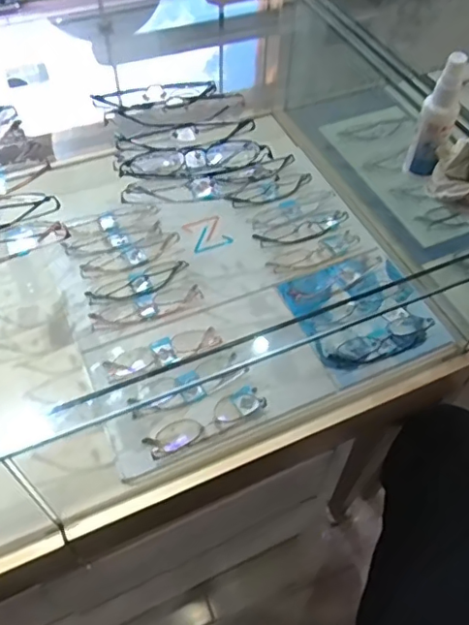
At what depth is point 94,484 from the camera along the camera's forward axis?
0.561 m

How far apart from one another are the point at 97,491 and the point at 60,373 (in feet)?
0.475

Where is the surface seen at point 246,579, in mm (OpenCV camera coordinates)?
(24, 524, 1091)

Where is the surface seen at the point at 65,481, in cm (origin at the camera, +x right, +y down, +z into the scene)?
(-17.1, 17.1, 56.2)

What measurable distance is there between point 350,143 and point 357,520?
0.801 meters

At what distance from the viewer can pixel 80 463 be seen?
571 mm

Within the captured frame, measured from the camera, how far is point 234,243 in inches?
29.06

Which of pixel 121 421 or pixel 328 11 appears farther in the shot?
pixel 328 11

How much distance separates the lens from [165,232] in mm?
736

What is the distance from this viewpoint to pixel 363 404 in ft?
2.054

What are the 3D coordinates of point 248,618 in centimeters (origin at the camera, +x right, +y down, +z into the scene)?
(2.8, 59.5, 108.3)

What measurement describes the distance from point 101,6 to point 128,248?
6.647 feet

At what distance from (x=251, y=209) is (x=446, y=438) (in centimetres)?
41.6

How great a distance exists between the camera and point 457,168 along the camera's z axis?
46.7 centimetres

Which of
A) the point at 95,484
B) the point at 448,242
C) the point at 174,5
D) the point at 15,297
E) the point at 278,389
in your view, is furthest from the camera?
the point at 174,5

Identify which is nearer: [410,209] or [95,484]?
[95,484]

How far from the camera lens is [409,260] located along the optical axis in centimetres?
74.6

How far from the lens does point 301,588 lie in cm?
110.7

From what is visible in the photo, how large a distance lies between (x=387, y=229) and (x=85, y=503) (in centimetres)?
51.8

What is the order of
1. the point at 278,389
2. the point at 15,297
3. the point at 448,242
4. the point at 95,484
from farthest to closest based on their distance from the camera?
the point at 448,242
the point at 15,297
the point at 278,389
the point at 95,484

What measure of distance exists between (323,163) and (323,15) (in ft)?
6.712

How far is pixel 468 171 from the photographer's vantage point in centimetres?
46.8

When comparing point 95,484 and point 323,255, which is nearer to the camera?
point 95,484
